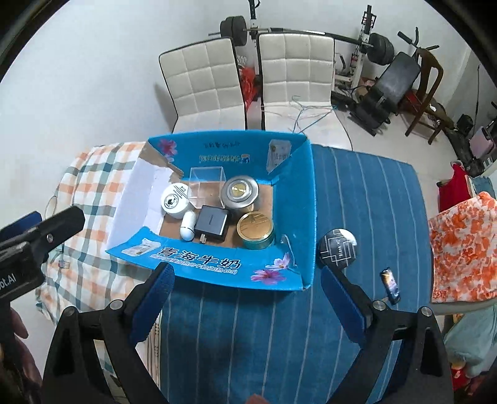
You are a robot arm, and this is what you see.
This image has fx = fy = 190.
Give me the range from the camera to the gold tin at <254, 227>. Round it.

33 centimetres

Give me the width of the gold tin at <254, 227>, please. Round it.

6 centimetres

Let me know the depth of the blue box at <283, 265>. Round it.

28 centimetres

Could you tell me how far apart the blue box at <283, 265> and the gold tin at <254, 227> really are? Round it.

8 centimetres

